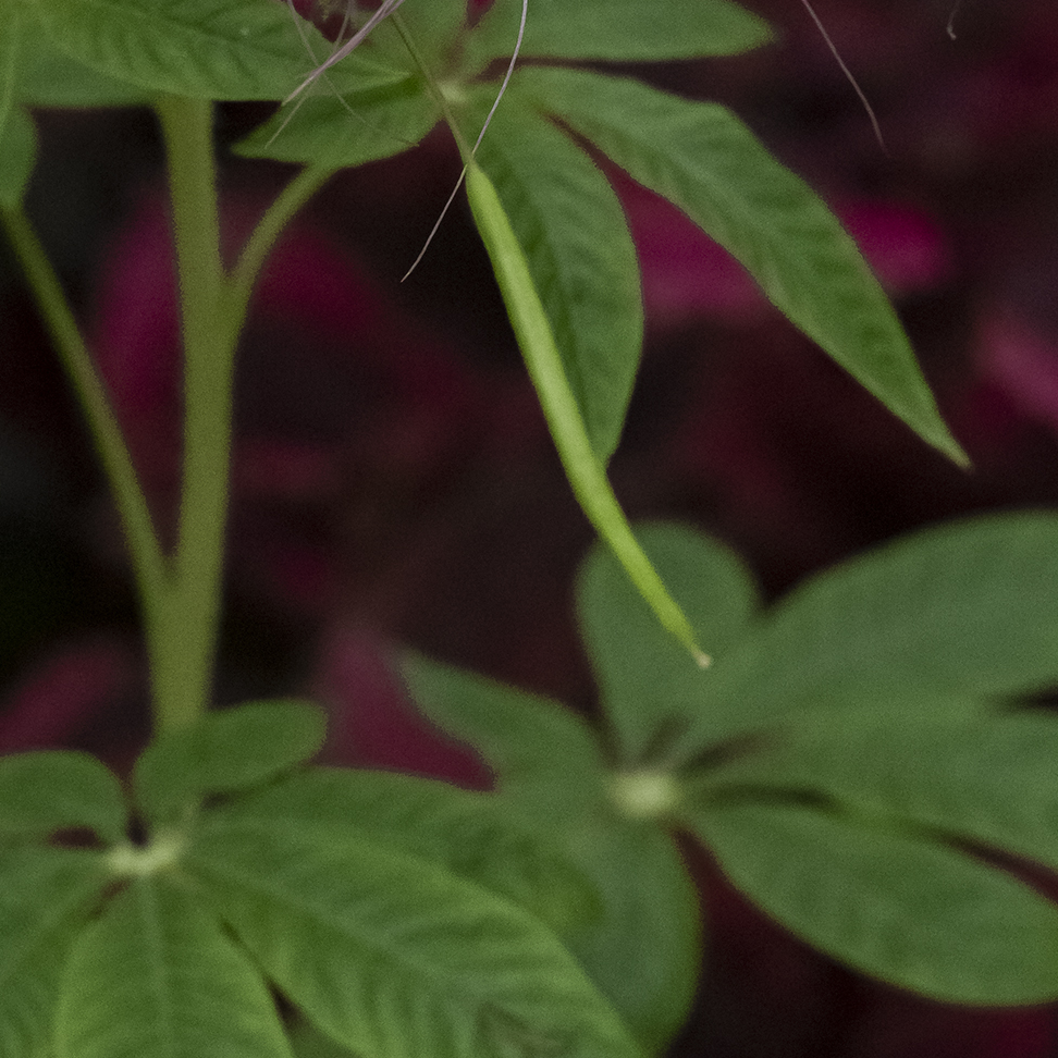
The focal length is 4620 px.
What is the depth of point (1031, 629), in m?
0.498
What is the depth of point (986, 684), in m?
0.492
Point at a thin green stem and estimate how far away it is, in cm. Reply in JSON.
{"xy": [93, 415], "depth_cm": 43.8}
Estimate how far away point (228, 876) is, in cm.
41.8
